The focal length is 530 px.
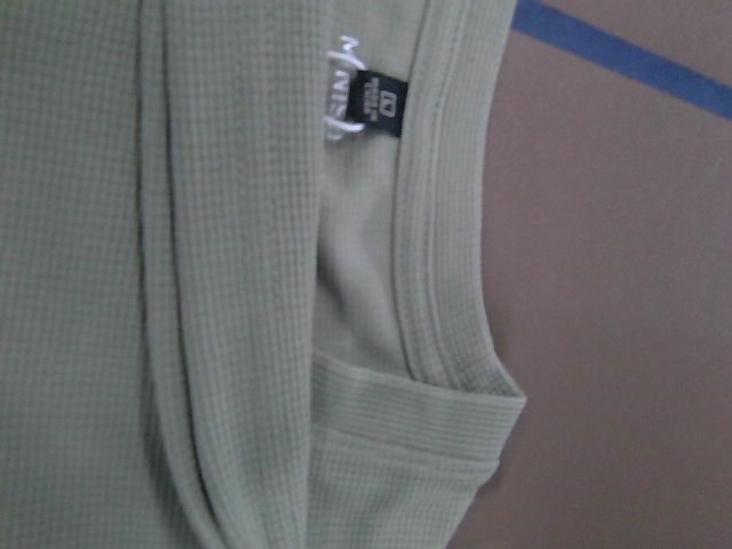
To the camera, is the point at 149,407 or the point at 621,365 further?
the point at 621,365

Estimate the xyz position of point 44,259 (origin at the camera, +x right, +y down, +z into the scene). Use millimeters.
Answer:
(-72, -3, 118)

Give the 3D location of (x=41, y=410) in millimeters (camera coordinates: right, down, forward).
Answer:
(-74, 31, 120)

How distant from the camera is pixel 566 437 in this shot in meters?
0.175

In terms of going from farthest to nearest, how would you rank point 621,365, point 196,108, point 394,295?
point 621,365 → point 394,295 → point 196,108

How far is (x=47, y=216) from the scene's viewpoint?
11.7cm

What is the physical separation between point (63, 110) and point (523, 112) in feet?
0.390

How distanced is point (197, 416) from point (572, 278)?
118 mm

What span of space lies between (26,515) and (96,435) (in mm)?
24

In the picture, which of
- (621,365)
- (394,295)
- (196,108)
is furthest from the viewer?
(621,365)

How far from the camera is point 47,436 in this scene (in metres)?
0.121

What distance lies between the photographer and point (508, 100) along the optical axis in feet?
0.499

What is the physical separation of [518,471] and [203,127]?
0.139m

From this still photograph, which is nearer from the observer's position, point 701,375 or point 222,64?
point 222,64

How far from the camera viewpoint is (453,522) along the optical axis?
0.160 metres

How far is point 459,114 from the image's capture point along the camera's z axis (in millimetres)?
146

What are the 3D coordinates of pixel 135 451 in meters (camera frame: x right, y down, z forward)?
(-0.057, 0.044, 0.129)

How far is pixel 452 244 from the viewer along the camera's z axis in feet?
0.486

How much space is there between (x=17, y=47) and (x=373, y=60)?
8.0 centimetres

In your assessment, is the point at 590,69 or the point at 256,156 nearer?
the point at 256,156

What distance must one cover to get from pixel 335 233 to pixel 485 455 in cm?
8.1

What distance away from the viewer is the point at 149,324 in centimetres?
12.5

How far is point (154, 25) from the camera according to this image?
11.7 cm
